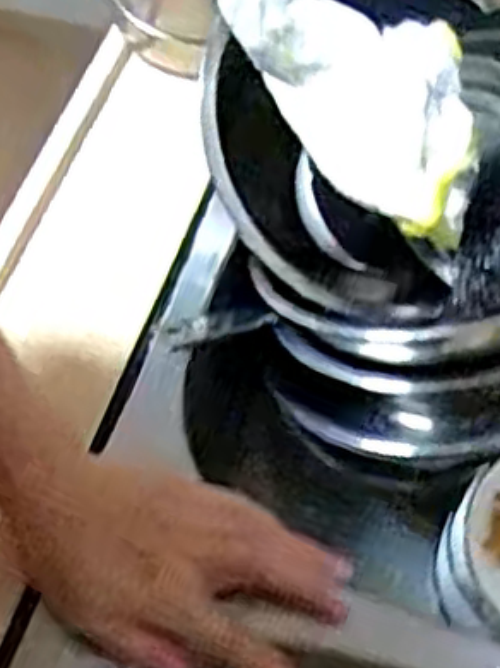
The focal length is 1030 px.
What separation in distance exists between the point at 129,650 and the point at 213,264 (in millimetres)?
218

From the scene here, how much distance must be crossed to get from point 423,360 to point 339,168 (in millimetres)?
112

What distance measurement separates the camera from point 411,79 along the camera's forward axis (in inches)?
20.26

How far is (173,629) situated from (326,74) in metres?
0.285

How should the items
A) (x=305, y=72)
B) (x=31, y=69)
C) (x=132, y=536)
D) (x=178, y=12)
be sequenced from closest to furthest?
1. (x=132, y=536)
2. (x=305, y=72)
3. (x=178, y=12)
4. (x=31, y=69)

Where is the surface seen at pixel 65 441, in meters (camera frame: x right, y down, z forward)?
(-0.085, 0.049, 0.473)

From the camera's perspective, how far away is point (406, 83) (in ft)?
1.693

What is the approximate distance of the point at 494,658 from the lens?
488mm

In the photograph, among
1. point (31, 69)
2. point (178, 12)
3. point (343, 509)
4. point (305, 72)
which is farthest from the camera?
point (31, 69)

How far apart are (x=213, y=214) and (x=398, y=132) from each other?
11.5 centimetres

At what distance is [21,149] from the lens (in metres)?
0.942

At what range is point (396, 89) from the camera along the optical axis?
51.7 centimetres

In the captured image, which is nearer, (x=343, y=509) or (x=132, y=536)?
(x=132, y=536)

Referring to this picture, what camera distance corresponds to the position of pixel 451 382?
54.2 cm

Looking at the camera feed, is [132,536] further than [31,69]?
No

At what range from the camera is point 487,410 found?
0.610 meters

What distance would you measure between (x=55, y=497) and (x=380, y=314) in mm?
200

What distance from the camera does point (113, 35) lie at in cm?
66.8

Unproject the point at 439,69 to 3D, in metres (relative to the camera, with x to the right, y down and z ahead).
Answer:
(0.093, -0.130, 0.512)

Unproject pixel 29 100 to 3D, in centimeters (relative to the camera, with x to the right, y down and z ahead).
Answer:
(-19.7, -20.8, 92.2)

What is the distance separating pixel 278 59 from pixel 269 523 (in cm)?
23.8

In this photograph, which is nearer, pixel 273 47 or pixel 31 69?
pixel 273 47

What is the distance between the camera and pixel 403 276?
1.978 feet
